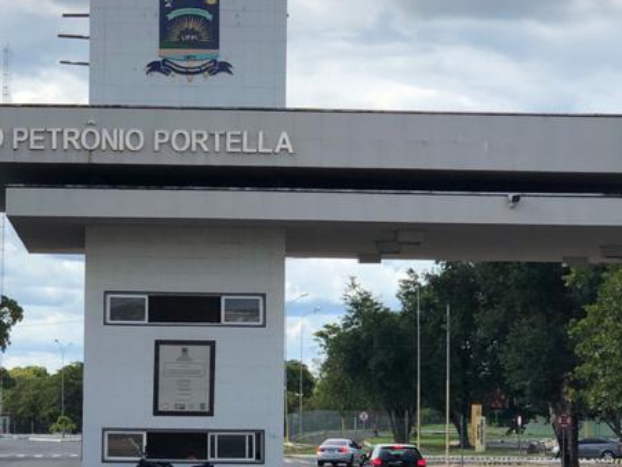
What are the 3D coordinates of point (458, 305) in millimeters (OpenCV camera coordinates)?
(6923, 3397, 76181)

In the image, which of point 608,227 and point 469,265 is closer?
point 608,227

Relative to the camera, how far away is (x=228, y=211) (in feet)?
101

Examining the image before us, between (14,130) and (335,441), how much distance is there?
147 ft

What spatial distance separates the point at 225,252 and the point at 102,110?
3770 millimetres

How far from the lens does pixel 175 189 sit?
30.4 m

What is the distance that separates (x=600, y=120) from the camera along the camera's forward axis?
32.0m

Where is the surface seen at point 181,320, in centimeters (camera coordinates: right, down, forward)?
(-258, 173, 3179)

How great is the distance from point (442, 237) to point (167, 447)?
7564 millimetres

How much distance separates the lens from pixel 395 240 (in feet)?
114

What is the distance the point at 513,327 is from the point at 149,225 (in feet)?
115

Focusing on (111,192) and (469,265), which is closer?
(111,192)

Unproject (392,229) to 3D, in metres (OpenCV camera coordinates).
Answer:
(1.63, -0.08, 32.64)

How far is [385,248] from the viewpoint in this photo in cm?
3620

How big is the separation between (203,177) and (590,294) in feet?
106

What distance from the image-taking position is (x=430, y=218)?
1220 inches

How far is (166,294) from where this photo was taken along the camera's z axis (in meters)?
31.9

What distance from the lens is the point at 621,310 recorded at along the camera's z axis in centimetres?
4835

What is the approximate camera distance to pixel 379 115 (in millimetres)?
31500

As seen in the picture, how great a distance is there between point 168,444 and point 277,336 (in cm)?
305
